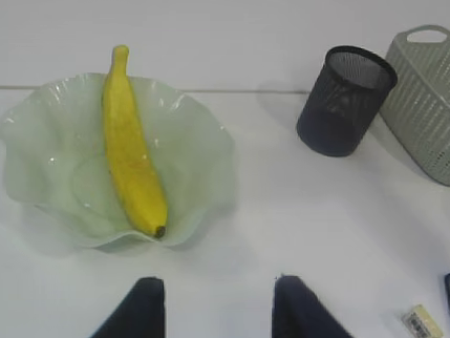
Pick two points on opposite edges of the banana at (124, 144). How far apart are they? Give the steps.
Real span ≈ 3.8 cm
Opposite edges: (106, 149), (144, 140)
Span in the image = √((144 - 106)² + (149 - 140)²) = 39 px
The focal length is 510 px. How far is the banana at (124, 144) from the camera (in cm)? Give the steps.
Distance = focal length · real span / span in the image = 510 · 3.8 / 39 = 49.7 cm
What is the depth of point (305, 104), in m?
0.61
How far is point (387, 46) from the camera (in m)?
0.82
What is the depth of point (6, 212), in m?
0.46
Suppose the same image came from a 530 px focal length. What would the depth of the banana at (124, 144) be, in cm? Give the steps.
Distance = focal length · real span / span in the image = 530 · 3.8 / 39 = 51.6 cm
